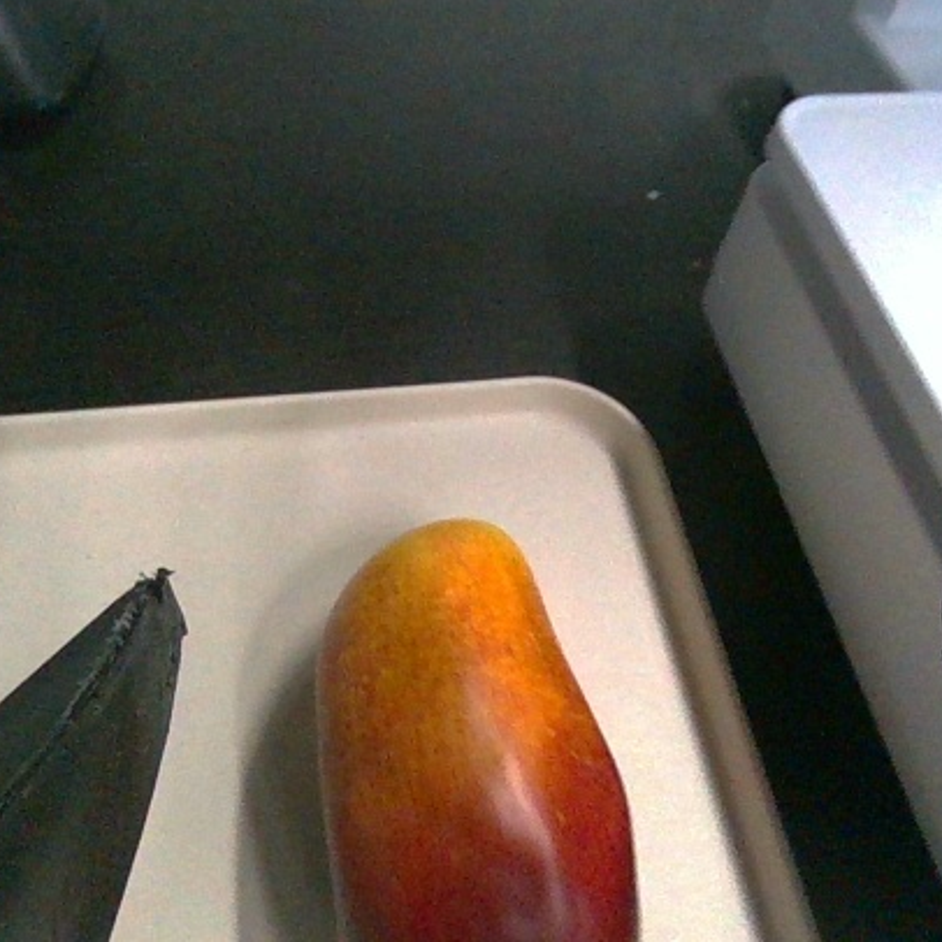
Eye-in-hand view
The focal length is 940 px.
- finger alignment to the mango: 0 inches left, 3 inches down
